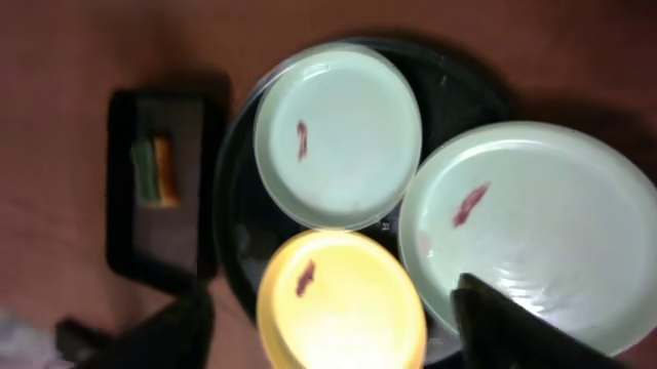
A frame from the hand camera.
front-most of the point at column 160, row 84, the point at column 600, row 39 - The point at column 600, row 39
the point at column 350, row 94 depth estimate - 341 mm
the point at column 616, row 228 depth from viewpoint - 239 mm
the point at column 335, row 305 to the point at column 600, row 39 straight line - 331 mm
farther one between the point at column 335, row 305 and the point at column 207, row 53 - The point at column 207, row 53
